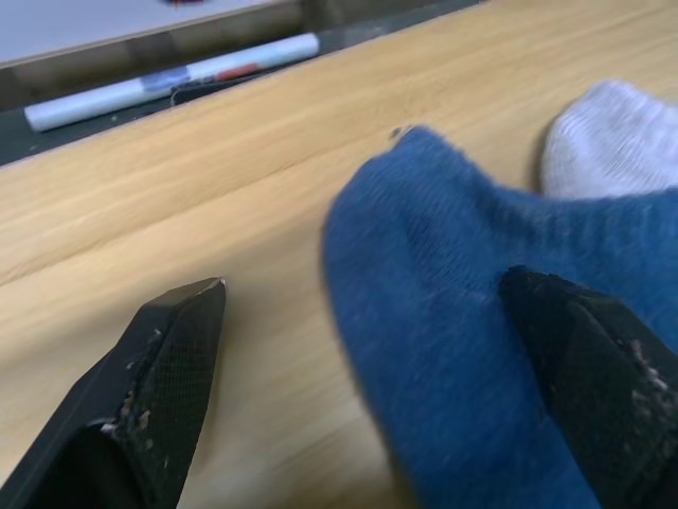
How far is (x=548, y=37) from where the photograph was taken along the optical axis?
6.66 inches

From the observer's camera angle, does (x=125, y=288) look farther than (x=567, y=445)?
Yes

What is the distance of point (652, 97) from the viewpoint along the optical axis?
0.496 ft

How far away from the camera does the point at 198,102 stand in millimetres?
133

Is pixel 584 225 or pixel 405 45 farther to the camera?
pixel 405 45

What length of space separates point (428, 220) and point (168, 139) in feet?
0.264

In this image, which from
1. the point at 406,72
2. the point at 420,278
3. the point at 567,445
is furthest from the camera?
the point at 406,72

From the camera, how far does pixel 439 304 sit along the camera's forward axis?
0.330ft

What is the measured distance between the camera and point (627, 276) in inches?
4.23

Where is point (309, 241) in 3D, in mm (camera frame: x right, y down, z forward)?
(-8, -4, 113)

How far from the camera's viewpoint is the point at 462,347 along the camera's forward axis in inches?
3.80

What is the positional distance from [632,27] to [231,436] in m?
0.223

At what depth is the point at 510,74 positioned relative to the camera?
15.6 cm

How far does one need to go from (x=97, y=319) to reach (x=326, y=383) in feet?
0.190

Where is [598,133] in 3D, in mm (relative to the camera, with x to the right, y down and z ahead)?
(87, -41, 139)

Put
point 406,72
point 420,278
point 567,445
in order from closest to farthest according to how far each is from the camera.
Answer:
1. point 567,445
2. point 420,278
3. point 406,72

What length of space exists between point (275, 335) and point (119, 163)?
2.72 inches

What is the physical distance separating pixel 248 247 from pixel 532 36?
0.146m

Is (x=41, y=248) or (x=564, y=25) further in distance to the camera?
(x=564, y=25)

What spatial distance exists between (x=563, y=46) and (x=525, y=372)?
0.466 ft

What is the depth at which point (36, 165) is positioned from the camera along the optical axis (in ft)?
0.383

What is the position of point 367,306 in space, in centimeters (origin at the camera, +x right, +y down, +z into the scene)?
(0.7, 1.3, 10.2)

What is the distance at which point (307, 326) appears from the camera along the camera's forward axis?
10.3 centimetres
